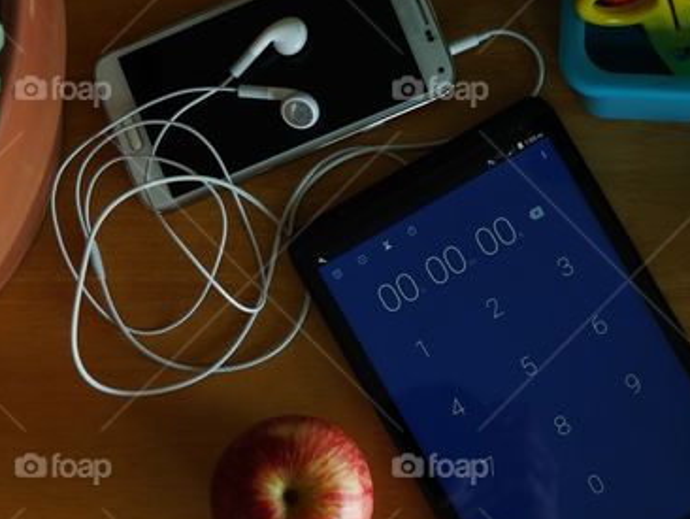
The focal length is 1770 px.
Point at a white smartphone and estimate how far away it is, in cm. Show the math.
Position in the image: (334, 68)
Edge pixels: (123, 133), (432, 8)
Span in pixels = √((432 - 123)² + (133 - 8)²) = 333 px
Actual span ≈ 13.0 cm
Depth = focal length · actual span / span in pixels = 1770 · 13.0 / 333 = 69.1 cm
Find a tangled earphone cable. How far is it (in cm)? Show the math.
Position in the image: (229, 217)
Edge pixels: (70, 316), (508, 29)
Span in pixels = √((508 - 70)² + (316 - 29)²) = 524 px
Actual span ≈ 20.5 cm
Depth = focal length · actual span / span in pixels = 1770 · 20.5 / 524 = 69.2 cm
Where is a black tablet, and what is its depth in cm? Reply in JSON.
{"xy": [536, 382], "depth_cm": 68.5}
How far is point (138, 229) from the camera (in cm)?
69.5
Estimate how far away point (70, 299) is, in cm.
69.3
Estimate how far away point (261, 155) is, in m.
0.685
